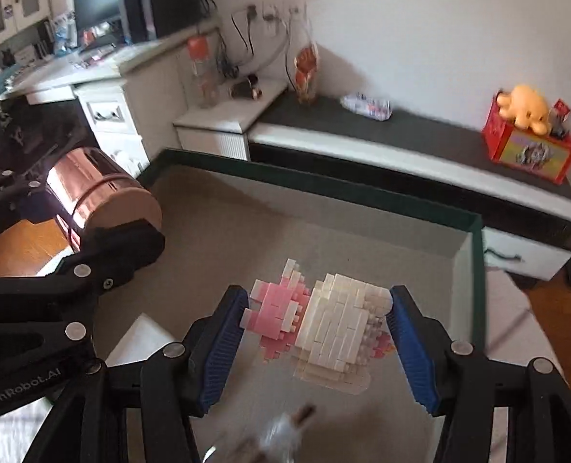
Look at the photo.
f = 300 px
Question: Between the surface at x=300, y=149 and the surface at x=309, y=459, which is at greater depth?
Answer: The surface at x=300, y=149

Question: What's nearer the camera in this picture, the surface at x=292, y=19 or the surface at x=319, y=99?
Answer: The surface at x=292, y=19

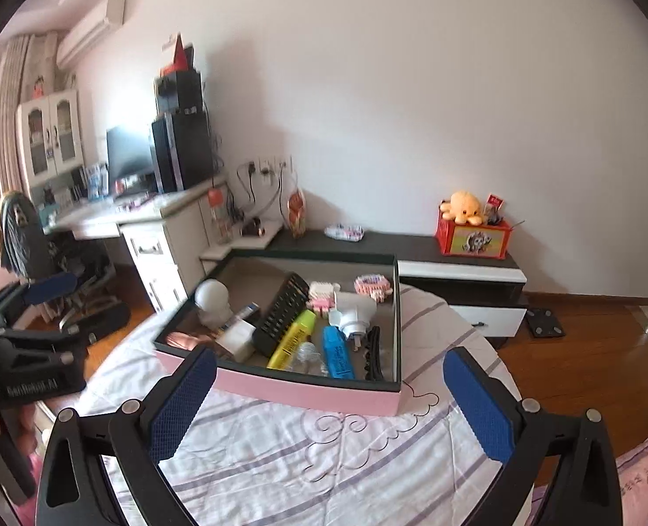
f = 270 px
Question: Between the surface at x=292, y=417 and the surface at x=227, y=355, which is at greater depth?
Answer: The surface at x=227, y=355

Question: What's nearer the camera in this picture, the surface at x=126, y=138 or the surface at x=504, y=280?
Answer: The surface at x=504, y=280

